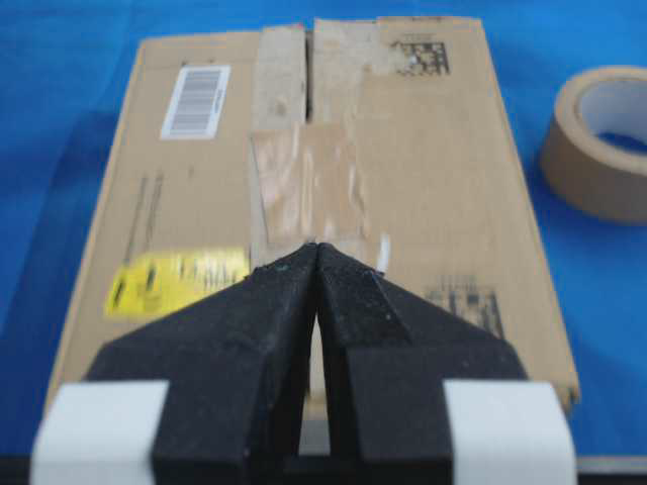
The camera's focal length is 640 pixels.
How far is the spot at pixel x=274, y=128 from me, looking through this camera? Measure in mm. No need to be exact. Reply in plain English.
Seen from the camera, the spot at pixel x=274, y=128 lies at a depth of 309mm.
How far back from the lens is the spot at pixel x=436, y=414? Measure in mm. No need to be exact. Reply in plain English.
The estimated depth of the spot at pixel x=436, y=414 from the camera is 64mm.
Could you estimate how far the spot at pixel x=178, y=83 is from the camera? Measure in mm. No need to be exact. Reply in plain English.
The camera is separated from the spot at pixel x=178, y=83 by 341mm.
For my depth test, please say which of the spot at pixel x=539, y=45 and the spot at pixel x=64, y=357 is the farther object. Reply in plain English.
Between the spot at pixel x=64, y=357 and the spot at pixel x=539, y=45, the one that lies farther from the camera is the spot at pixel x=539, y=45.
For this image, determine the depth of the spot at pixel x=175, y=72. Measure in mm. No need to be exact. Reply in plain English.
In this image, the depth of the spot at pixel x=175, y=72 is roughly 348mm.
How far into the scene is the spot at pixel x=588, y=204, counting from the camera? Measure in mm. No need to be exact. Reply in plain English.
The range from the camera to the spot at pixel x=588, y=204 is 389mm.
